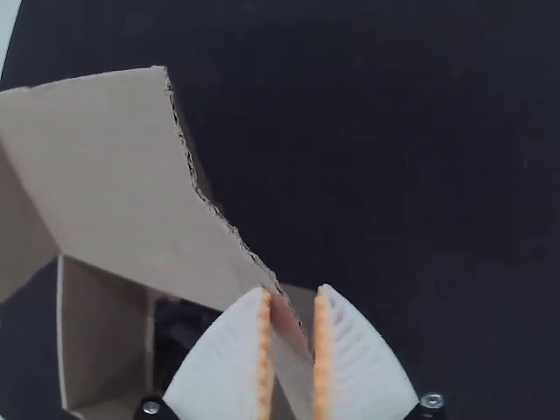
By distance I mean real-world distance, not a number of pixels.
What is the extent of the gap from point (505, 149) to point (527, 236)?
0.169ft

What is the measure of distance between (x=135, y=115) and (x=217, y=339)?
86 mm

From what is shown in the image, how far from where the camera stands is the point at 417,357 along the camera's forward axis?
270 millimetres

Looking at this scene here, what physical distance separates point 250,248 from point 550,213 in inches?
7.80

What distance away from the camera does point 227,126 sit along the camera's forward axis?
1.115ft

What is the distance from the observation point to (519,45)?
24.1 centimetres

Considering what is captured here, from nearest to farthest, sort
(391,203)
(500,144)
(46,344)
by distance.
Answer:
(500,144) < (391,203) < (46,344)

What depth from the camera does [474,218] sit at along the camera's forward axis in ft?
0.843

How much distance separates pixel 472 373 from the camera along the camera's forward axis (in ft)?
0.828

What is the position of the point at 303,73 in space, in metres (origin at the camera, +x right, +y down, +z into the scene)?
(0.011, -0.099, 0.312)

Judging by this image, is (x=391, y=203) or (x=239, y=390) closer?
(x=239, y=390)

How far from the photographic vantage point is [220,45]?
0.347 meters

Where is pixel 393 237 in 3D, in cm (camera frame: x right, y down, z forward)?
(6.3, 1.0, 28.0)

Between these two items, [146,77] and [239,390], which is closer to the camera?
[239,390]

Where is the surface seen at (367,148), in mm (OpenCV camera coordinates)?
(49, -44, 290)

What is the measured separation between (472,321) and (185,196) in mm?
177

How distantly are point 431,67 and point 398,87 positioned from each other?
0.025 metres

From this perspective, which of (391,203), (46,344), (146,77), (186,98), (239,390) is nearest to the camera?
(239,390)

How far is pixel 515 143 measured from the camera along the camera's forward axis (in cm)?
24.5

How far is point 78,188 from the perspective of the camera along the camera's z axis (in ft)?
0.718

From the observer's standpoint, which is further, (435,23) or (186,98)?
(186,98)

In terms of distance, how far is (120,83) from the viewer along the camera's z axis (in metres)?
0.152

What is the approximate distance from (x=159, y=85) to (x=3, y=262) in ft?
0.605
